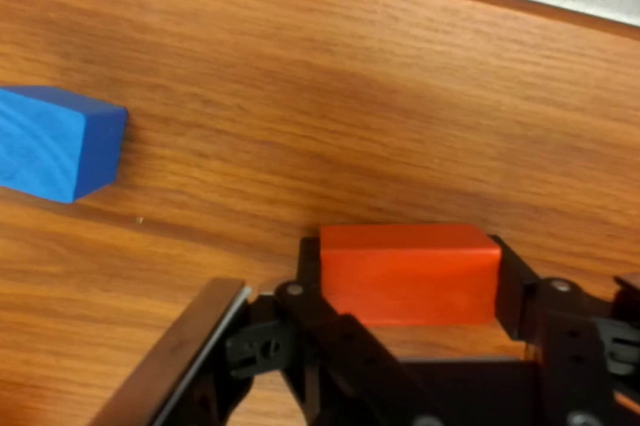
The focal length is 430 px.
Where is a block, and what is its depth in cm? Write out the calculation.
Pixel: (410, 287)
Opposite edges: (410, 224), (412, 325)
Size in pixels = √((412 - 410)² + (325 - 224)²) = 101 px
Physical size ≈ 3.6 cm
Depth = focal length × physical size / size in pixels = 430 × 3.6 / 101 = 15.3 cm
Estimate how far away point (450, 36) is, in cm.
15.0
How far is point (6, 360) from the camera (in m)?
0.185
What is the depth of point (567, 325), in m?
0.099
